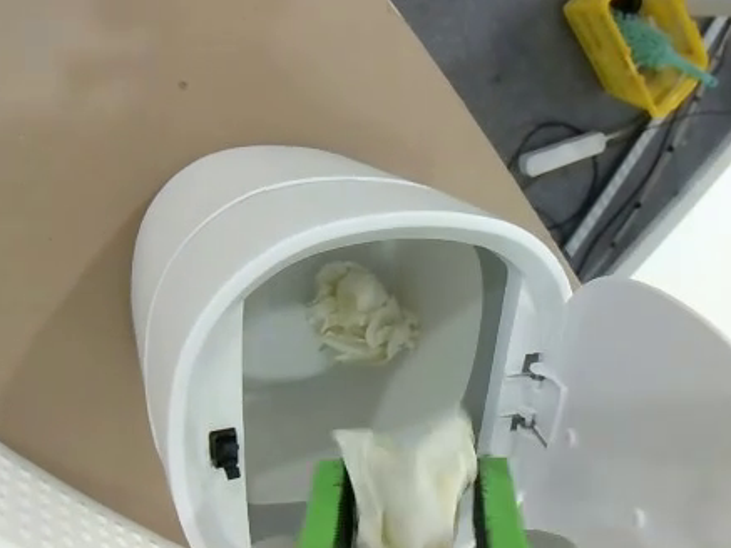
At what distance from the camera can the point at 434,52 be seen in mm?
1218

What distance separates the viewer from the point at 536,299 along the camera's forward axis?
7.41 inches

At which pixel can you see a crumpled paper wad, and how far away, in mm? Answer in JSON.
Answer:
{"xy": [407, 500], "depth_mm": 127}

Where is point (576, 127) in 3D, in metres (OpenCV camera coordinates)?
(0.518, -0.375, 1.437)

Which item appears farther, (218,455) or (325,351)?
(325,351)

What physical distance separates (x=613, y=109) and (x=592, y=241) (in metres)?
0.359

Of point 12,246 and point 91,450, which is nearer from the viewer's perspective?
point 12,246

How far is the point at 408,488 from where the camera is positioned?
0.129m

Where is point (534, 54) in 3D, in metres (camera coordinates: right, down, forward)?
(0.380, -0.518, 1.319)

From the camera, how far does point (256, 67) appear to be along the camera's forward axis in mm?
255

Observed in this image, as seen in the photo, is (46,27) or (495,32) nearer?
(46,27)

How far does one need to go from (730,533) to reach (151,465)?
0.886 feet

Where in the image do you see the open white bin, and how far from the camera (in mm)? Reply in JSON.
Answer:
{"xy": [393, 398], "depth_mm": 278}

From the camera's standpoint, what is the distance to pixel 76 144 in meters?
0.233

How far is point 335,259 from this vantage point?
28.7cm

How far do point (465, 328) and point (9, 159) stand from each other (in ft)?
0.673

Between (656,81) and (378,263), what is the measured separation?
1.398 m

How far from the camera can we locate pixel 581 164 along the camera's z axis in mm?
1455

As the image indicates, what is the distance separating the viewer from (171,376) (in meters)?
0.144
